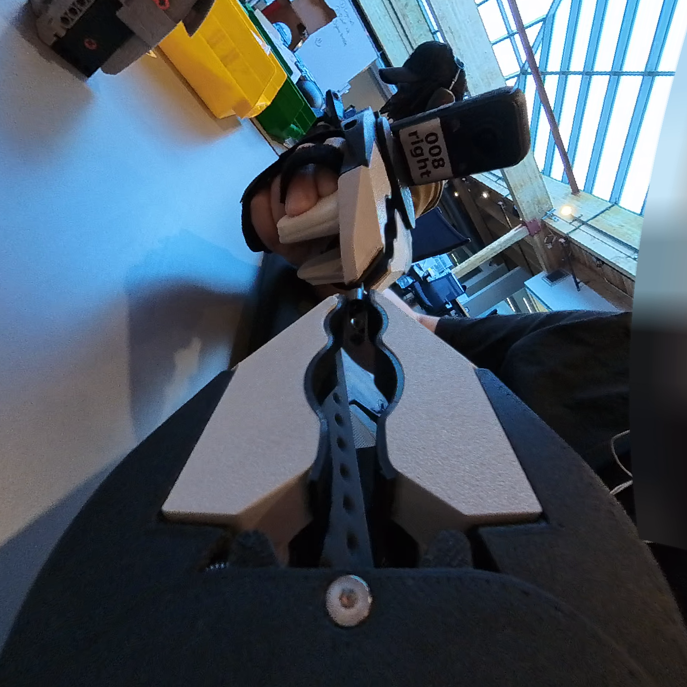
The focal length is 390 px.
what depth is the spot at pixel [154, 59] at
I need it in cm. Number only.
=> 43.5
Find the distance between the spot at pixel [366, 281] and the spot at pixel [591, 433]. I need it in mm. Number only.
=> 248
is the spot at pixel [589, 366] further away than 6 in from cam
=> yes
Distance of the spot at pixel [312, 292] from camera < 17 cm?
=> no
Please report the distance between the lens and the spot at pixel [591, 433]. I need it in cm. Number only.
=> 29.6
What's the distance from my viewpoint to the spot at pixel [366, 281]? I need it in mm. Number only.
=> 162
